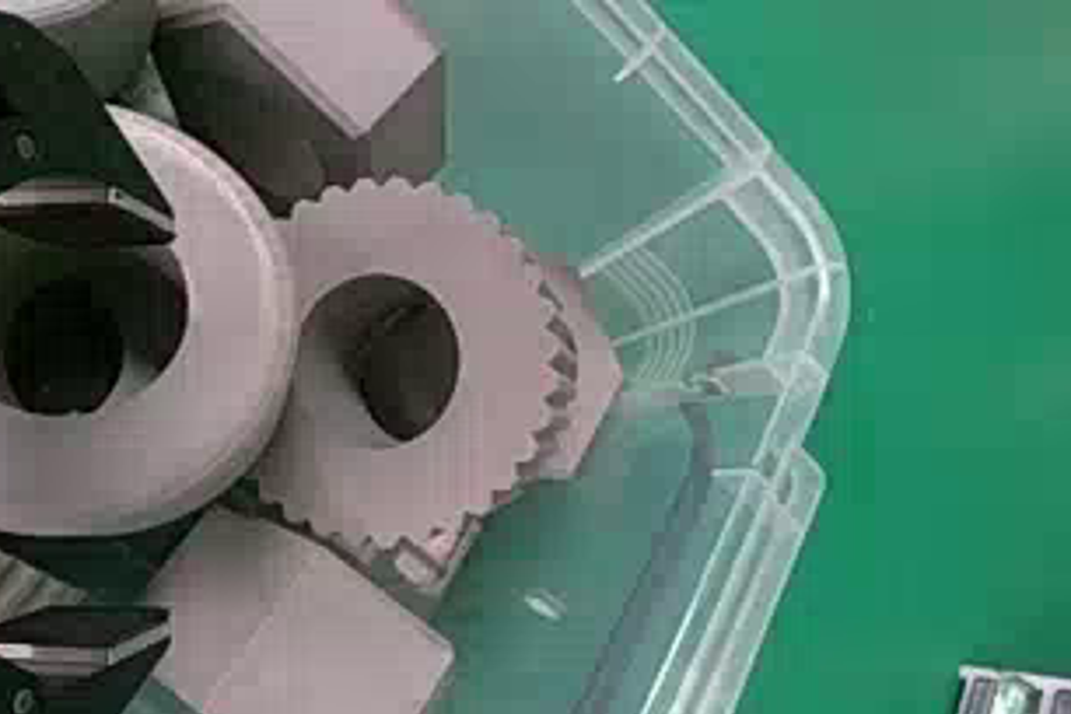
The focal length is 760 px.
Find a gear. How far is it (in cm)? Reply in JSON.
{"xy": [432, 386], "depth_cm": 25.6}
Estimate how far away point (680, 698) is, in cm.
19.2
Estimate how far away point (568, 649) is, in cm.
22.3
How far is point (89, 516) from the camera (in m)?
0.162
